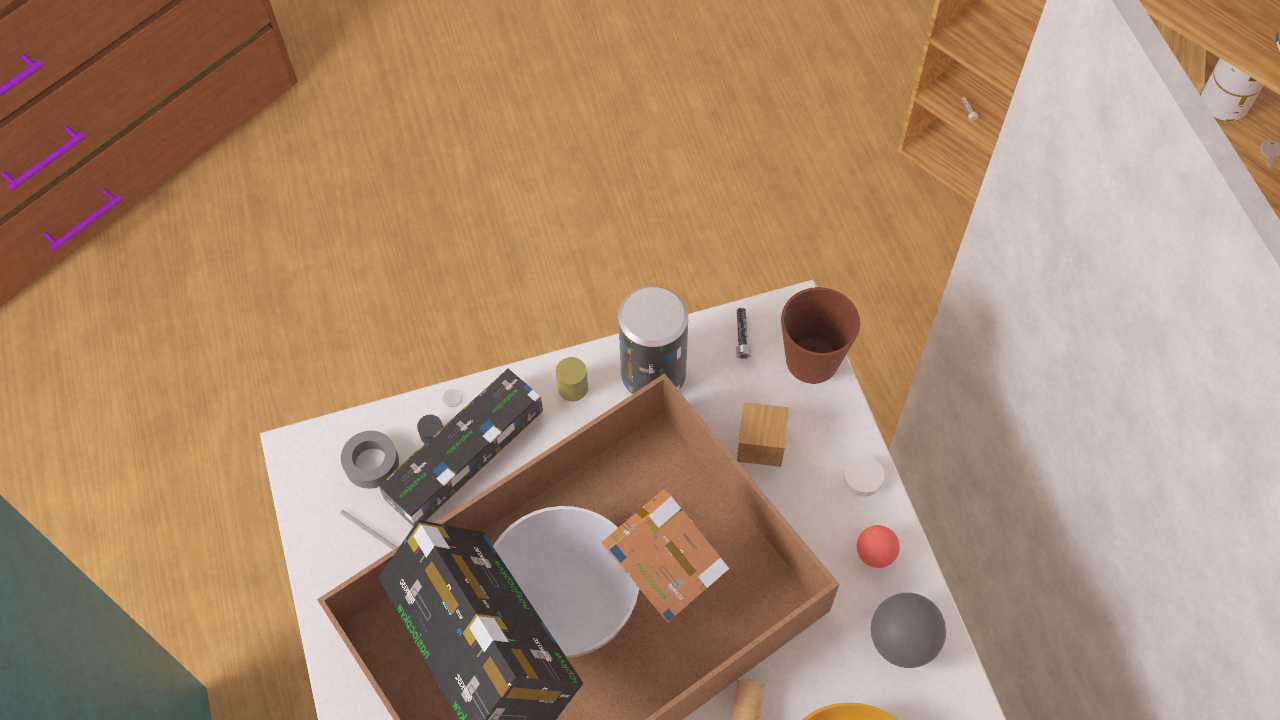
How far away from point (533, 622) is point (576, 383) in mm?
278

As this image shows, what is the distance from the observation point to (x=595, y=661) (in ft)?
4.174

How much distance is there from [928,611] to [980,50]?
1180 mm

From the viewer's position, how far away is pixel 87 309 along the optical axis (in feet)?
7.483

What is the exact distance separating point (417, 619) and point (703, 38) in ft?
5.282

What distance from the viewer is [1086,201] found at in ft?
3.996

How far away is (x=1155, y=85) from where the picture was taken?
1.061 metres

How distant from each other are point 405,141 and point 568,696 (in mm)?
1495

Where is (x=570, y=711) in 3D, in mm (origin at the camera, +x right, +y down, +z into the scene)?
(-62, 315, 1251)

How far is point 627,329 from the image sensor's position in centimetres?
130.0

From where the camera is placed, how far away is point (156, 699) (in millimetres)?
1708

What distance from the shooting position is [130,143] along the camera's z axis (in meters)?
2.262

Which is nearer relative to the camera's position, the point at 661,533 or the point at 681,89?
the point at 661,533

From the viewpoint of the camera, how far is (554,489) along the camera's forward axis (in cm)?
135.3

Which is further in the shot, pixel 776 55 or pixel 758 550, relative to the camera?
pixel 776 55

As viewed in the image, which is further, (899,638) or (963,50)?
(963,50)

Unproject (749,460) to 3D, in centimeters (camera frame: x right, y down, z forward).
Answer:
(10.7, 9.8, 136.2)
